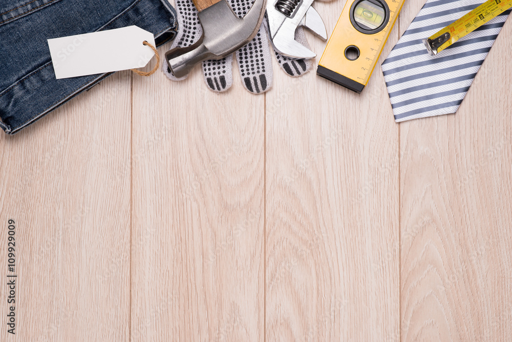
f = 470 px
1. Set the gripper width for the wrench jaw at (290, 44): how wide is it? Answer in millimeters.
About 28 mm
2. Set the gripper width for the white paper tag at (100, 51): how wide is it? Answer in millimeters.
About 36 mm
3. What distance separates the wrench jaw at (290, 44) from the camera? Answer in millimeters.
About 429 mm
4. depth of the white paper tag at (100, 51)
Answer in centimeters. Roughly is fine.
About 42 cm
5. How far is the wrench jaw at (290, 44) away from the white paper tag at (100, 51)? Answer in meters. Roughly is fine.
About 0.17 m
